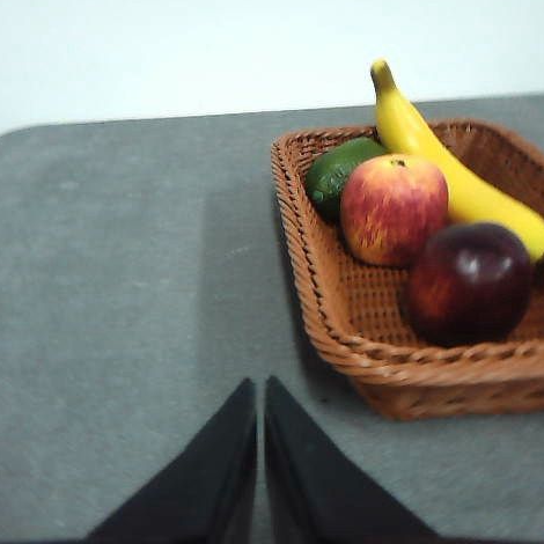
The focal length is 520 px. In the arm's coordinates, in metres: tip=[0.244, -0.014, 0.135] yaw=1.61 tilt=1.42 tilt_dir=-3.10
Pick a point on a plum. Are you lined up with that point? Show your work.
Plum: pixel (470, 282)
Where the gripper would land if it went straight down: below the picture
Error right in the picture: about 0.101 m
Error up in the picture: about 0.129 m
Picture right, in the arm's axes = (cos(yaw), sin(yaw)) = (cos(1.61), sin(1.61)) = (-0.039, 0.999)
Picture up, in the arm's axes = (-sin(yaw), cos(yaw)) = (-0.999, -0.039)
Move = error right * picture right + error up * picture up = 0.101 * (-0.039, 0.999) + 0.129 * (-0.999, -0.039) = (-0.133, 0.096) m
Target = tip + move = (0.244, -0.014) + (-0.133, 0.096) = (0.111, 0.082) m
Distance to move = sqrt((-0.133)^2 + 0.096^2) = 0.164 m
Lined up (within 0.02 m)? 0.164 >= 0.02, so no
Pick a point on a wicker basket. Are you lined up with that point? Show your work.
Wicker basket: pixel (345, 336)
Where the gripper would land if it went straight down: below the picture
Error right in the picture: about 0.033 m
Error up in the picture: about 0.085 m
Picture right, in the arm's axes = (cos(yaw), sin(yaw)) = (cos(1.61), sin(1.61)) = (-0.039, 0.999)
Picture up, in the arm's axes = (-sin(yaw), cos(yaw)) = (-0.999, -0.039)
Move = error right * picture right + error up * picture up = 0.033 * (-0.039, 0.999) + 0.085 * (-0.999, -0.039) = (-0.086, 0.030) m
Target = tip + move = (0.244, -0.014) + (-0.086, 0.030) = (0.158, 0.016) m
Distance to move = sqrt((-0.086)^2 + 0.030^2) = 0.091 m
Lined up (within 0.02 m)? 0.091 >= 0.02, so no
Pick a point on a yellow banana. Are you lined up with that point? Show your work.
Yellow banana: pixel (450, 162)
Where the gripper would land if it went straight down: below the picture
Error right in the picture: about 0.138 m
Error up in the picture: about 0.281 m
Picture right, in the arm's axes = (cos(yaw), sin(yaw)) = (cos(1.61), sin(1.61)) = (-0.039, 0.999)
Picture up, in the arm's axes = (-sin(yaw), cos(yaw)) = (-0.999, -0.039)
Move = error right * picture right + error up * picture up = 0.138 * (-0.039, 0.999) + 0.281 * (-0.999, -0.039) = (-0.286, 0.127) m
Target = tip + move = (0.244, -0.014) + (-0.286, 0.127) = (-0.042, 0.113) m
Distance to move = sqrt((-0.286)^2 + 0.127^2) = 0.313 m
Lined up (within 0.02 m)? 0.313 >= 0.02, so no
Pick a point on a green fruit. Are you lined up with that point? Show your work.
Green fruit: pixel (339, 175)
Where the gripper would land if it went straight down: below the picture
Error right in the picture: about 0.057 m
Error up in the picture: about 0.275 m
Picture right, in the arm's axes = (cos(yaw), sin(yaw)) = (cos(1.61), sin(1.61)) = (-0.039, 0.999)
Picture up, in the arm's axes = (-sin(yaw), cos(yaw)) = (-0.999, -0.039)
Move = error right * picture right + error up * picture up = 0.057 * (-0.039, 0.999) + 0.275 * (-0.999, -0.039) = (-0.277, 0.046) m
Target = tip + move = (0.244, -0.014) + (-0.277, 0.046) = (-0.033, 0.032) m
Distance to move = sqrt((-0.277)^2 + 0.046^2) = 0.281 m
Lined up (within 0.02 m)? 0.281 >= 0.02, so no
